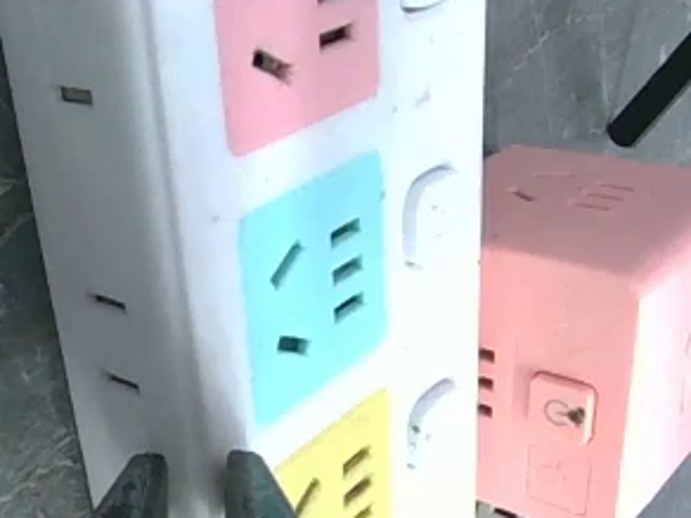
range to the spot at pixel (69, 296) (millimeters) = 143
the spot at pixel (554, 516) depth (from camera) (millimeters) = 209
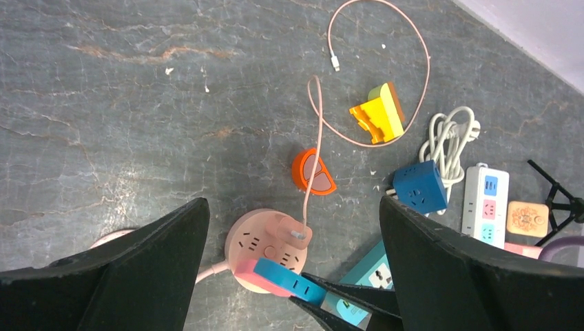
range to the spot at pixel (439, 14) (millimeters) = 523
the spot at pixel (158, 282) depth (from camera) (millimeters) = 94
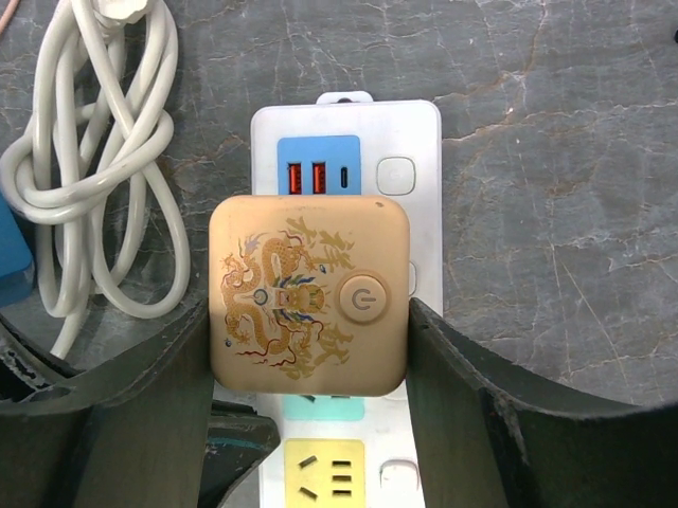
range to the spot at pixel (575, 177) (millimeters) = 216
the spot at pixel (510, 177) depth (from camera) (millimeters) = 216
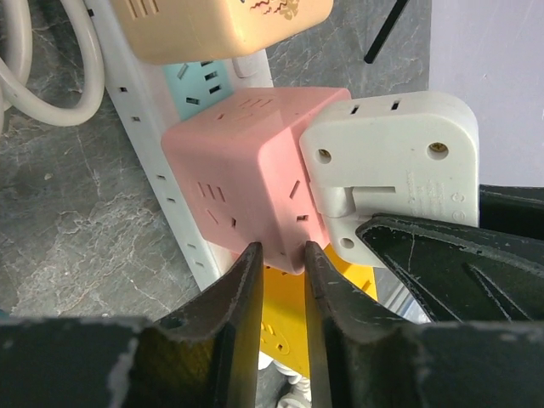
range to the spot at pixel (18, 272) (millimeters) = 151
the spot at pixel (114, 43) depth (from camera) (millimeters) = 137
